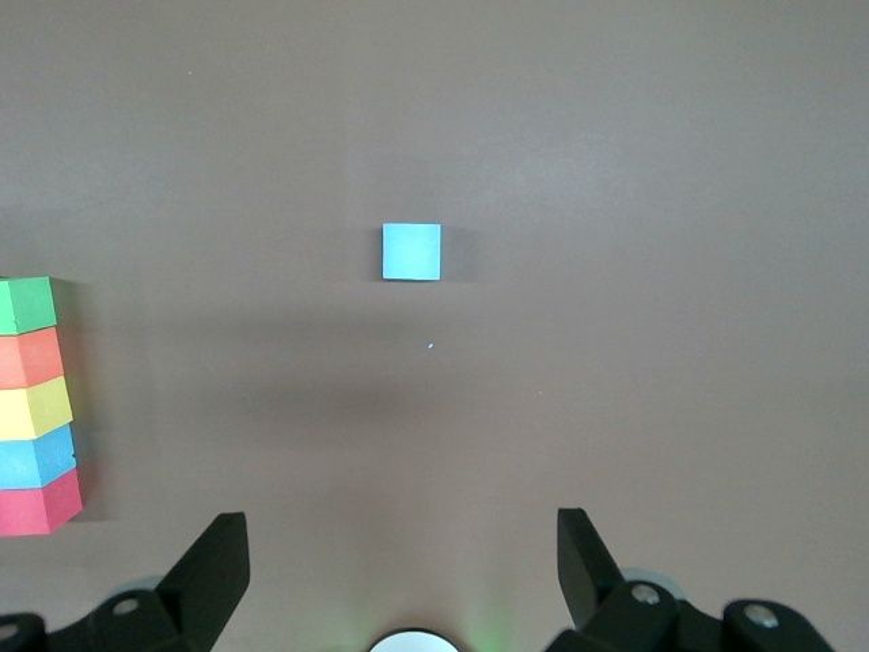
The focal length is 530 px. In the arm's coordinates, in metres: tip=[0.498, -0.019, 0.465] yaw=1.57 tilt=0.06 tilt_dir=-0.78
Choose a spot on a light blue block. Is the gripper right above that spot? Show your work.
Light blue block: at (412, 245)
Spot straight below the gripper: (442, 314)
Gap right in the picture: about -0.030 m
Gap up in the picture: about 0.083 m
Picture right, in the arm's axes = (cos(yaw), sin(yaw)) = (cos(1.57), sin(1.57)) = (0.001, 1.000)
Picture up, in the arm's axes = (-sin(yaw), cos(yaw)) = (-1.000, 0.001)
Move = gap right * picture right + gap up * picture up = -0.030 * (0.001, 1.000) + 0.083 * (-1.000, 0.001) = (-0.083, -0.030) m
Goal = tip + move = (0.498, -0.019) + (-0.083, -0.030) = (0.415, -0.049) m
Distance to move = sqrt((-0.083)^2 + (-0.030)^2) = 0.088 m
Lined up (within 0.02 m)? 0.088 >= 0.02, so no
